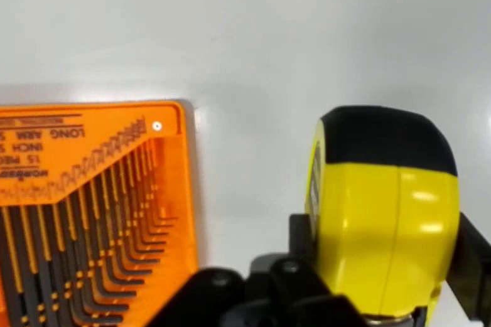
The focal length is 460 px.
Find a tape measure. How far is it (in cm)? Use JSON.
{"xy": [382, 191], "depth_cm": 14.0}
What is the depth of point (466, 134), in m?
0.289
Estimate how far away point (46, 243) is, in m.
0.281
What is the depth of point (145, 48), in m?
0.270
